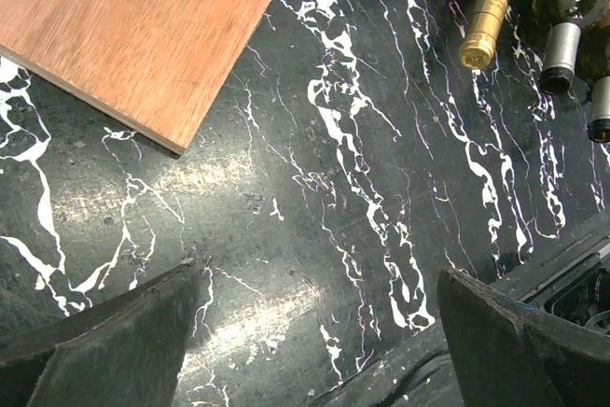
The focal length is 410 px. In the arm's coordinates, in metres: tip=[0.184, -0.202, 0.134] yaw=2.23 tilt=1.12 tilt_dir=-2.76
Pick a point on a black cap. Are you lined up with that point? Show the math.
Black cap: at (603, 128)
Where the gripper would land if lowered vertically: (220, 284)
Offset right in the image: about 0.374 m
Offset up in the image: about 0.166 m
Image right, in the arm's axes = (cos(yaw), sin(yaw)) = (cos(2.23), sin(2.23)) = (-0.612, 0.790)
Image up, in the arm's axes = (-sin(yaw), cos(yaw)) = (-0.790, -0.612)
Move = offset right * image right + offset up * image up = 0.374 * (-0.612, 0.790) + 0.166 * (-0.790, -0.612) = (-0.360, 0.194) m
Target = tip + move = (0.184, -0.202) + (-0.360, 0.194) = (-0.176, -0.008) m
Length of the move = sqrt((-0.360)^2 + 0.194^2) = 0.409 m
Lined up (within 0.02 m)? 0.409 >= 0.02, so no
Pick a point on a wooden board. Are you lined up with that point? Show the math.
Wooden board: at (142, 55)
Where the gripper would land if lowered vertically: (220, 284)
Offset right in the image: about -0.058 m
Offset up in the image: about 0.129 m
Image right, in the arm's axes = (cos(yaw), sin(yaw)) = (cos(2.23), sin(2.23)) = (-0.612, 0.790)
Image up, in the arm's axes = (-sin(yaw), cos(yaw)) = (-0.790, -0.612)
Move = offset right * image right + offset up * image up = -0.058 * (-0.612, 0.790) + 0.129 * (-0.790, -0.612) = (-0.066, -0.125) m
Target = tip + move = (0.184, -0.202) + (-0.066, -0.125) = (0.118, -0.327) m
Length of the move = sqrt((-0.066)^2 + (-0.125)^2) = 0.141 m
Lined up (within 0.02 m)? 0.141 >= 0.02, so no
